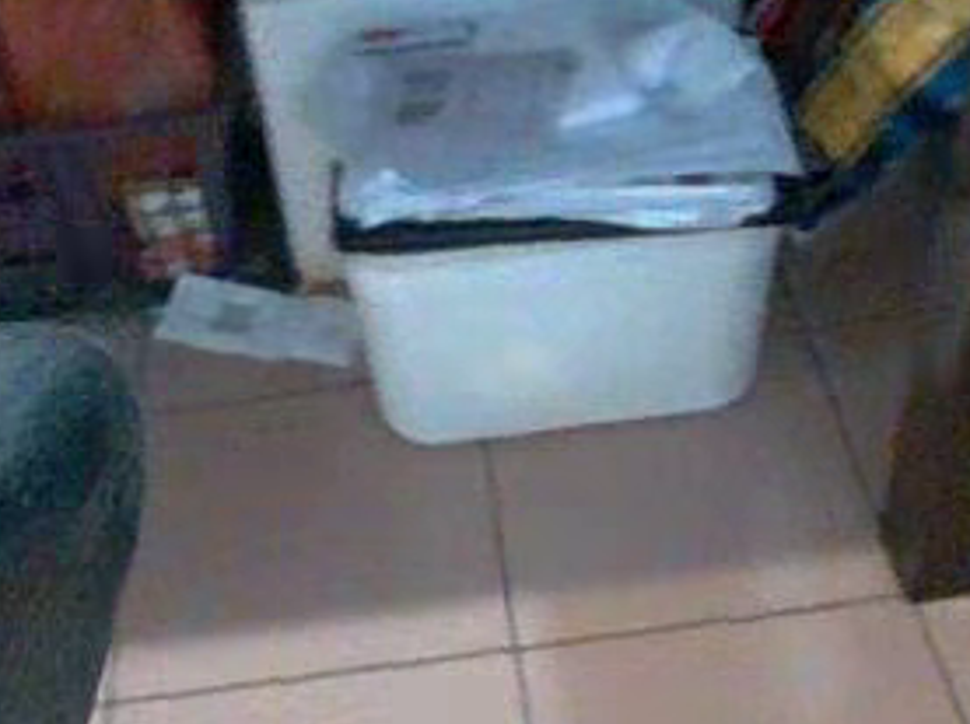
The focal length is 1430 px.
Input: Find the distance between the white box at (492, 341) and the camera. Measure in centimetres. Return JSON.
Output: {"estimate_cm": 99.5}
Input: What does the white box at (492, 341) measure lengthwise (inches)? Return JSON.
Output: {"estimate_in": 10.9}
